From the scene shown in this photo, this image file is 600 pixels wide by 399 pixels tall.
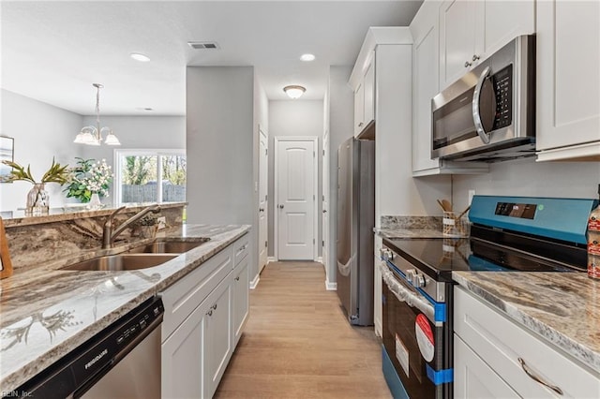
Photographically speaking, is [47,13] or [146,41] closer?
[47,13]

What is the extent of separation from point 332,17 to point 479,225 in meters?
2.19

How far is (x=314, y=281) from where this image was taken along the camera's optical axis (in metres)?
3.99

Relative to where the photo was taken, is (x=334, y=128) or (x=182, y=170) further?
(x=182, y=170)

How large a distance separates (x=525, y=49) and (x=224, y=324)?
1.98 meters

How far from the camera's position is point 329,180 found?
380cm

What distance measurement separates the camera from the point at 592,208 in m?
1.09

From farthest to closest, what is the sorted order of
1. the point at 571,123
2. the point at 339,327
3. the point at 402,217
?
the point at 339,327 > the point at 402,217 > the point at 571,123

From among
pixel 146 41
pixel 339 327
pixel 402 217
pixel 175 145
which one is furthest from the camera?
pixel 175 145

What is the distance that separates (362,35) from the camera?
3.00 meters

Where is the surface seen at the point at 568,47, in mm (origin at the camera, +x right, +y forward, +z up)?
(874, 952, 495)

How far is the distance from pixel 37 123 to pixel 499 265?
7178 mm

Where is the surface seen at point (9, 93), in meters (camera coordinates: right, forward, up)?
(-4.82, 4.86, 1.77)

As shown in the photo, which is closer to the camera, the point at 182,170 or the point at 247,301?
the point at 247,301

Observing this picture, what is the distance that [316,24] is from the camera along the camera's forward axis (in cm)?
280

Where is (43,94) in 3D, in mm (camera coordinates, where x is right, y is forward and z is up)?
(-4379, 5000, 1801)

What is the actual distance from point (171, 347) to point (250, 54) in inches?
128

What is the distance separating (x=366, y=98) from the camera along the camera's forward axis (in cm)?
265

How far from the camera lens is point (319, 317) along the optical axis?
286 centimetres

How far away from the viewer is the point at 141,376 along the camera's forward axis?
2.81 ft

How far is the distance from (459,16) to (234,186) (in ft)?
9.37

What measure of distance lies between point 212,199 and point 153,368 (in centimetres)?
294

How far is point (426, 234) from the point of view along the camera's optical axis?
6.38 ft
